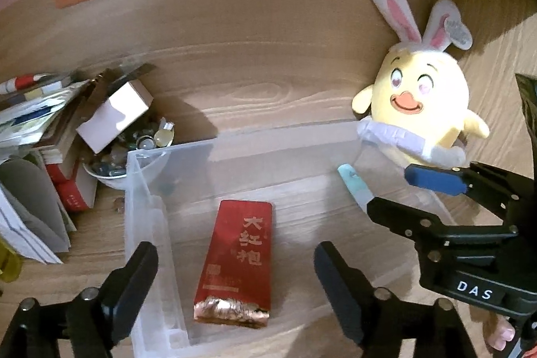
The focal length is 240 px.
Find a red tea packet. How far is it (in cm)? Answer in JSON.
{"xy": [233, 293], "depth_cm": 15.9}
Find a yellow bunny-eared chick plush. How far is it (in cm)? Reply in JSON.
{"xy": [418, 97], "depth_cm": 21.8}
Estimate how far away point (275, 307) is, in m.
0.18
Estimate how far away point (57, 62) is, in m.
0.20
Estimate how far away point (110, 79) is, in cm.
19.4
